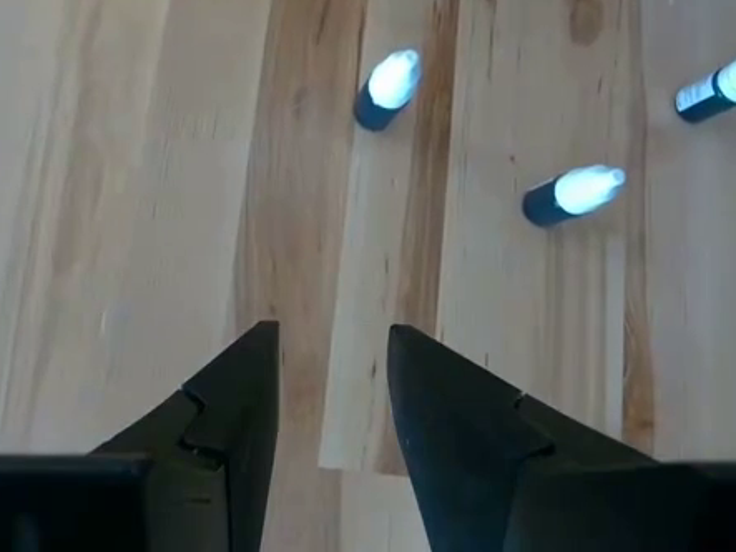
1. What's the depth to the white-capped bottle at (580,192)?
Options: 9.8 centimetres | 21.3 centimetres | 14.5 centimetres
21.3 centimetres
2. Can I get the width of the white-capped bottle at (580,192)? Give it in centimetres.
1.8 centimetres.
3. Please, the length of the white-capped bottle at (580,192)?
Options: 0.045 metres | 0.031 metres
0.045 metres
